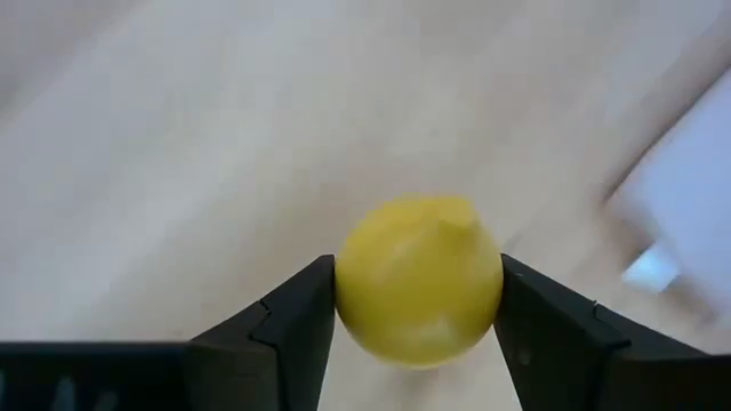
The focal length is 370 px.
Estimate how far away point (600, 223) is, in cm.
23.7
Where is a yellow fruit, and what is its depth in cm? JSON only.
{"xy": [417, 263], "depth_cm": 8.3}
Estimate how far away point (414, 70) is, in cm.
20.8
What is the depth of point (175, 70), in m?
0.186
